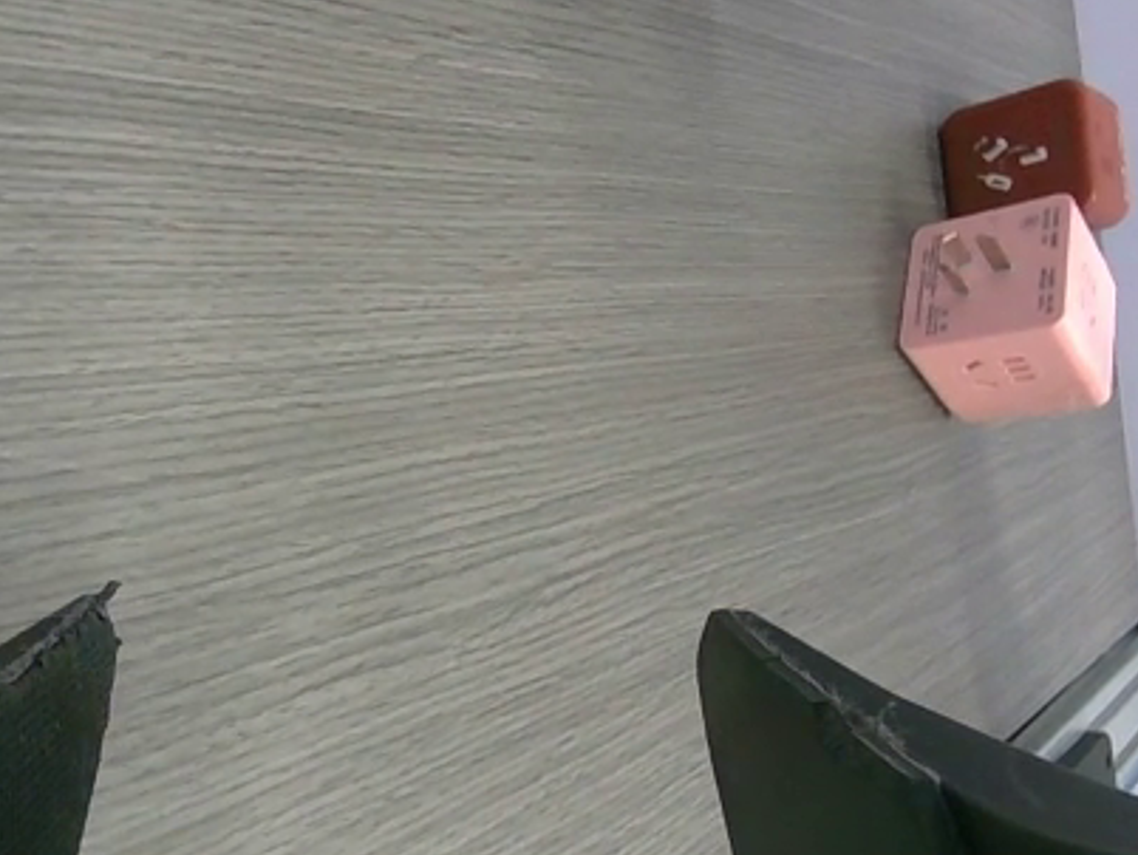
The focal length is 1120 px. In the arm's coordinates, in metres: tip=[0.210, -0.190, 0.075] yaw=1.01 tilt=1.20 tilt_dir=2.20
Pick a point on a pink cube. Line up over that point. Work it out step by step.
Pink cube: at (1009, 290)
Spot straight below the gripper: (164, 643)
Offset right in the image ~ 0.314 m
Offset up in the image ~ 0.135 m
Image right, in the arm's axes = (cos(yaw), sin(yaw)) = (cos(1.01), sin(1.01)) = (0.532, 0.847)
Image up, in the arm's axes = (-sin(yaw), cos(yaw)) = (-0.847, 0.532)
Move = offset right * image right + offset up * image up = 0.314 * (0.532, 0.847) + 0.135 * (-0.847, 0.532) = (0.053, 0.338) m
New position = tip + move = (0.210, -0.190) + (0.053, 0.338) = (0.263, 0.148) m
Distance to move = sqrt(0.053**2 + 0.338**2) = 0.342 m
Lined up to begin with (within 0.02 m)? 0.342 >= 0.02, so no
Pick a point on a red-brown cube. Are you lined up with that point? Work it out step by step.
Red-brown cube: at (1051, 137)
Spot straight below the gripper: (164, 643)
Offset right in the image ~ 0.361 m
Offset up in the image ~ 0.209 m
Image right, in the arm's axes = (cos(yaw), sin(yaw)) = (cos(1.01), sin(1.01)) = (0.532, 0.847)
Image up, in the arm's axes = (-sin(yaw), cos(yaw)) = (-0.847, 0.532)
Move = offset right * image right + offset up * image up = 0.361 * (0.532, 0.847) + 0.209 * (-0.847, 0.532) = (0.015, 0.417) m
New position = tip + move = (0.210, -0.190) + (0.015, 0.417) = (0.225, 0.227) m
Distance to move = sqrt(0.015**2 + 0.417**2) = 0.417 m
Lined up (within 0.02 m)? 0.417 >= 0.02, so no
